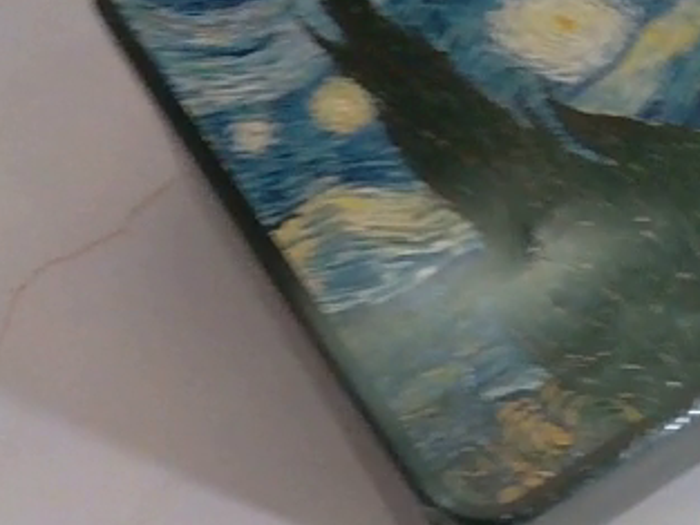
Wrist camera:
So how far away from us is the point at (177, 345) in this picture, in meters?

~0.274 m

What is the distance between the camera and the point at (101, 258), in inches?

~11.6 in

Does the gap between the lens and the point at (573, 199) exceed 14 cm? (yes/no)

yes

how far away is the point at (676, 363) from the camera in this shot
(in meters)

~0.164 m

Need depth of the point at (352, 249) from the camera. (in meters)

~0.185 m

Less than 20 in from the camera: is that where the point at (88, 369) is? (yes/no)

yes

